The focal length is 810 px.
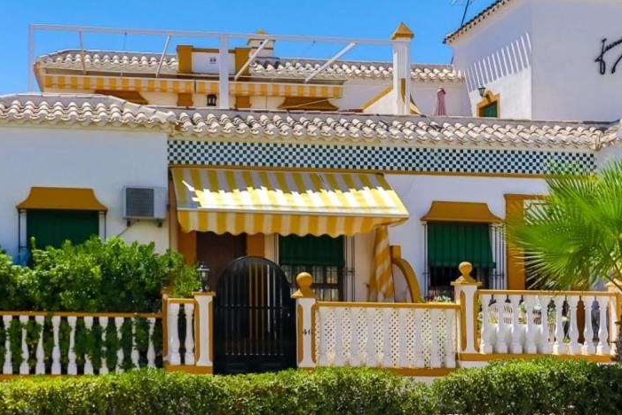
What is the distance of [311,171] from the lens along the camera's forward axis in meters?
16.2

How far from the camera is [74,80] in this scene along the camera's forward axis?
22286 millimetres

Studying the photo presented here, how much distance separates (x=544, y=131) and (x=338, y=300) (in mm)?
5549

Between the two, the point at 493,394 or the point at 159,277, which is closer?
the point at 493,394

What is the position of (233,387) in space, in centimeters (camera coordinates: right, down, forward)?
(-93, 216, 970)

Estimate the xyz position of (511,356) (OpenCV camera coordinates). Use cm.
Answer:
(321, 241, 1349)

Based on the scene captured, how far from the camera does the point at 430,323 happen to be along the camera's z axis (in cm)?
1352

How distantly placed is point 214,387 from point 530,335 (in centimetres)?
623

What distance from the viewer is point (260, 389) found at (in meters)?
9.81

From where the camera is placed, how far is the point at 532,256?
40.2 feet

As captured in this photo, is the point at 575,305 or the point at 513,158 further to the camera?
the point at 513,158

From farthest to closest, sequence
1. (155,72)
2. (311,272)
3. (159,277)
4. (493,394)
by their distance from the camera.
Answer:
1. (155,72)
2. (311,272)
3. (159,277)
4. (493,394)

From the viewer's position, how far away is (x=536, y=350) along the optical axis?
1377cm

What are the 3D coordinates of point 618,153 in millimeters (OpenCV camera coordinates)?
(6001, -1056, 16718)

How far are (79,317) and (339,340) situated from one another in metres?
4.16

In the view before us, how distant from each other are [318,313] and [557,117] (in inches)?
431

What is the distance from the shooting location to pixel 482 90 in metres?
24.3

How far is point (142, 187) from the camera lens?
49.0 ft

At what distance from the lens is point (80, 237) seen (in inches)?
583

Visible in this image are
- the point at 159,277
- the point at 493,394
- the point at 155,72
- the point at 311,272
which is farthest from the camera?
the point at 155,72

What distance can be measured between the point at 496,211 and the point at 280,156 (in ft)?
14.8

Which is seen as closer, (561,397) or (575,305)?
(561,397)

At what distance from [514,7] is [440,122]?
657cm
